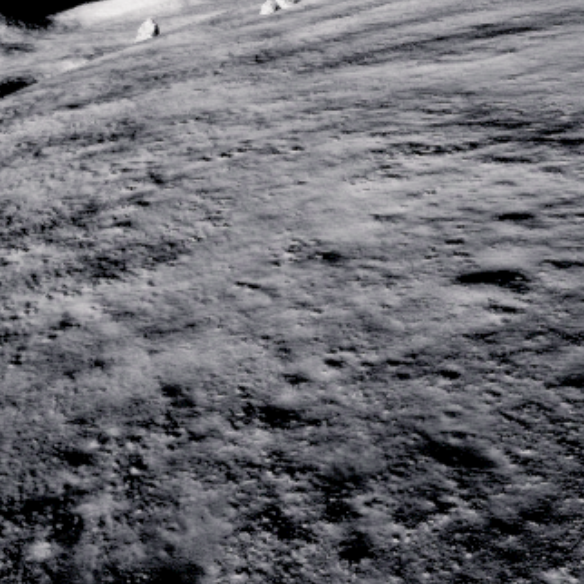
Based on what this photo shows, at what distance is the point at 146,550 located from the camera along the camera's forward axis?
28.9 ft

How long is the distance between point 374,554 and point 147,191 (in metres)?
20.9

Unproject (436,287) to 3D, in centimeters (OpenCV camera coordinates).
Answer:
(322, -14, 1267)

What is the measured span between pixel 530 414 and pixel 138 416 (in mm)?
7278

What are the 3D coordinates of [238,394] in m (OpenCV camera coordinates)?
(-0.97, 1.90, 11.49)

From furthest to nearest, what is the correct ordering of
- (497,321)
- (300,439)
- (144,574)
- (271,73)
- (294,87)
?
(271,73) → (294,87) → (497,321) → (300,439) → (144,574)

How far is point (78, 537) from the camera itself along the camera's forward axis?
31.1 ft

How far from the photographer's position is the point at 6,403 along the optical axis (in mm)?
13690

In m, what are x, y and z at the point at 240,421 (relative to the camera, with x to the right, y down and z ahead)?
(-0.87, 2.25, 10.77)

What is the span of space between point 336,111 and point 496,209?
16477 mm

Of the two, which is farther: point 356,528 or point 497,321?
point 497,321

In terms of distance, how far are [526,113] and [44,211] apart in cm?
2126

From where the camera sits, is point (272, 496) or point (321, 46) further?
point (321, 46)

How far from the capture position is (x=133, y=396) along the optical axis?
41.0 ft

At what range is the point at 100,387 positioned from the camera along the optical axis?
518 inches

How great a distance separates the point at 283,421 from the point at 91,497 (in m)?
3.30

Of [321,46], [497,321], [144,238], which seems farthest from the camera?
[321,46]

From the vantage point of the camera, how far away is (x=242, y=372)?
12077 millimetres

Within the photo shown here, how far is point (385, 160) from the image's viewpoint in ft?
69.2

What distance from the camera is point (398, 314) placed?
12207 millimetres

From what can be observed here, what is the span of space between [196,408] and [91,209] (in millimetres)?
16401

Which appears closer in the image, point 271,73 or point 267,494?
point 267,494

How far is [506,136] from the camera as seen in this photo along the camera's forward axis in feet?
65.3
